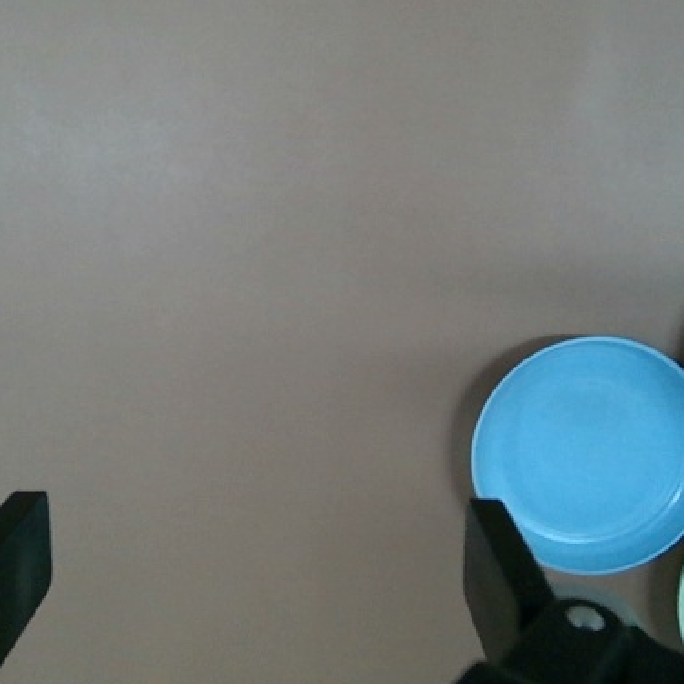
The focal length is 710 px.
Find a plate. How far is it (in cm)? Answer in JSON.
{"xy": [595, 444], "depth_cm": 58.5}
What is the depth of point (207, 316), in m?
0.596
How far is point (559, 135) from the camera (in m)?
0.578
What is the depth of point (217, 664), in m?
0.615
